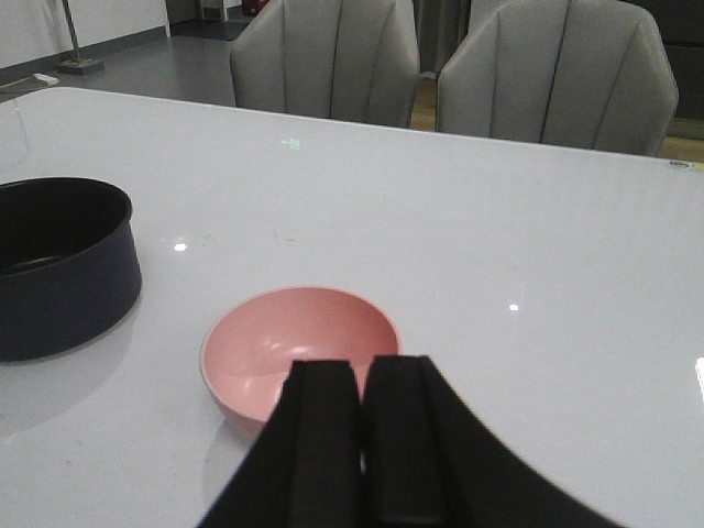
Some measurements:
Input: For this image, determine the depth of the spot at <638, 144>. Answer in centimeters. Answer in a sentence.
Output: The spot at <638, 144> appears at a camera distance of 103.6 cm.
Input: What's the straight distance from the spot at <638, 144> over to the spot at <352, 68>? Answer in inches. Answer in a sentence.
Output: The real-world distance between the spot at <638, 144> and the spot at <352, 68> is approximately 25.2 in.
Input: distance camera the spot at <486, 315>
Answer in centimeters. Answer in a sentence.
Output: In this image, the depth of the spot at <486, 315> is roughly 48.4 cm.
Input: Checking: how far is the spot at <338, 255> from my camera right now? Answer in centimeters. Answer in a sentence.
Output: From the viewpoint of this photo, the spot at <338, 255> is 56.3 cm away.
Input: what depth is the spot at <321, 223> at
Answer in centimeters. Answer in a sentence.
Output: In camera coordinates, the spot at <321, 223> has a depth of 61.9 cm.
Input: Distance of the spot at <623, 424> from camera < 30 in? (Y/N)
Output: Y
